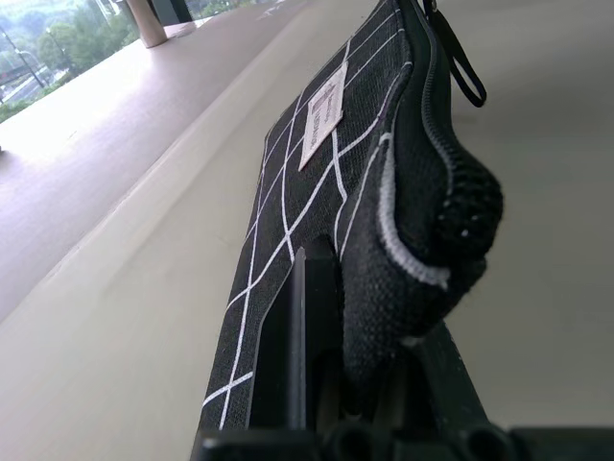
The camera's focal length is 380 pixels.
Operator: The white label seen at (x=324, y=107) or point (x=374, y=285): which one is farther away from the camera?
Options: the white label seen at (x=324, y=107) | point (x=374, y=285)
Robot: the white label seen at (x=324, y=107)
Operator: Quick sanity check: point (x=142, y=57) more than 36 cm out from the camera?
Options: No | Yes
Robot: Yes
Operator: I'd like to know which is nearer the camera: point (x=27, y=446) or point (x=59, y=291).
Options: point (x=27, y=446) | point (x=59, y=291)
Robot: point (x=27, y=446)
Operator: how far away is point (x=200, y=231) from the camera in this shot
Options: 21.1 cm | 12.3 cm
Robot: 21.1 cm
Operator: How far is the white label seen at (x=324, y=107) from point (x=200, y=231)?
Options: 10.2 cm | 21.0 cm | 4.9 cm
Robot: 10.2 cm
